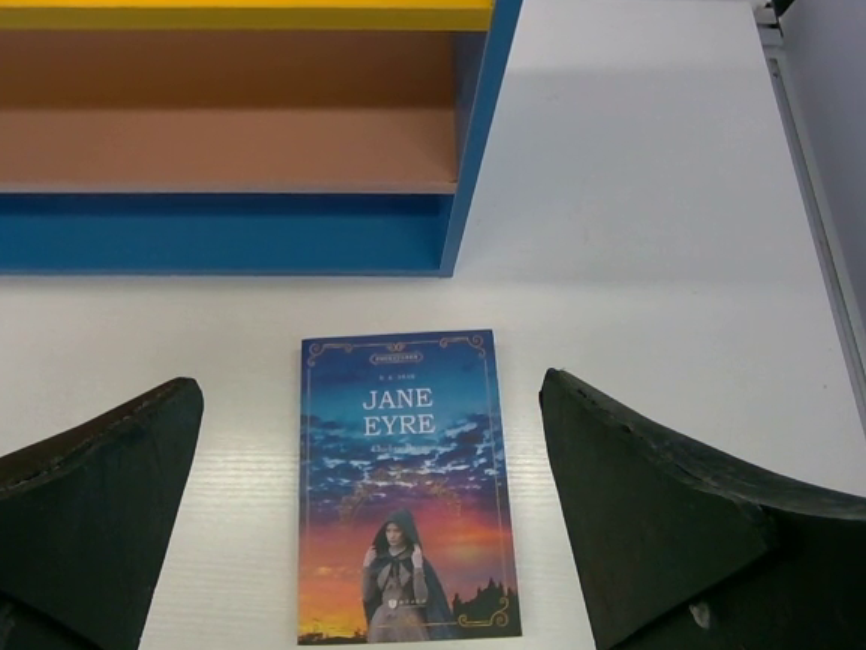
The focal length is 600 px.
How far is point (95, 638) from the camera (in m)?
0.096
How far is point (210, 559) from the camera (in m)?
0.413
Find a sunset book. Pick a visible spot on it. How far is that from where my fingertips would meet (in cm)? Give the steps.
Where the fingertips would meet: at (369, 388), depth ≈ 14.9 cm
Sunset book: at (405, 509), depth ≈ 40.1 cm
Forward = object depth − fingertip depth = 40.1 − 14.9 = 25.2 cm
Right of the fingertips ≈ 1.6 cm
Down from the fingertips ≈ 11.5 cm
Total distance = √(forward² + right² + down²) = √(25.2² + 1.6² + 11.5²) = 27.7 cm
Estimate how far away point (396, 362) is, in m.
0.438
